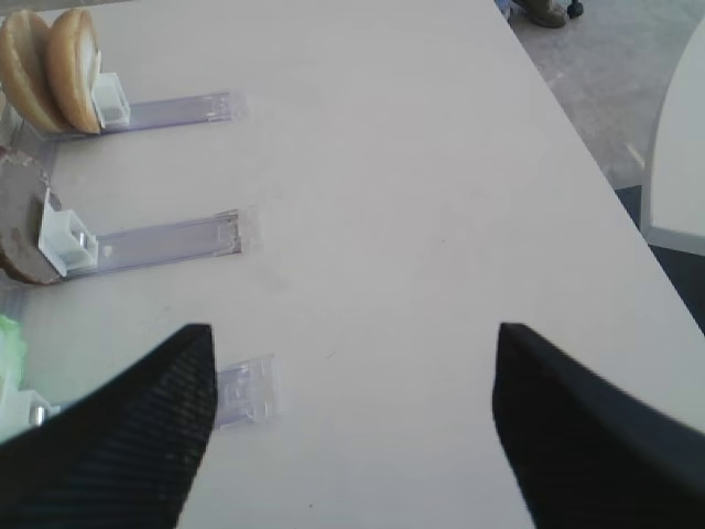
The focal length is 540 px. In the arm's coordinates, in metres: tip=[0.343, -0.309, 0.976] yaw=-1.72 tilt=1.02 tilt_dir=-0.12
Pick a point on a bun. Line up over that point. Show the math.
Bun: at (72, 50)
Where the gripper would land: (365, 522)
Error right in the picture ≈ -0.217 m
Error up in the picture ≈ 0.309 m
Picture right, in the arm's axes = (cos(yaw), sin(yaw)) = (cos(-1.72), sin(-1.72)) = (-0.149, -0.989)
Picture up, in the arm's axes = (-sin(yaw), cos(yaw)) = (0.989, -0.149)
Move = error right * picture right + error up * picture up = -0.217 * (-0.149, -0.989) + 0.309 * (0.989, -0.149) = (0.338, 0.169) m
Target = tip + move = (0.343, -0.309) + (0.338, 0.169) = (0.681, -0.140) m
Length of the move = sqrt(0.338^2 + 0.169^2) = 0.378 m
Lined up already (within 0.02 m)? 0.378 >= 0.02, so no
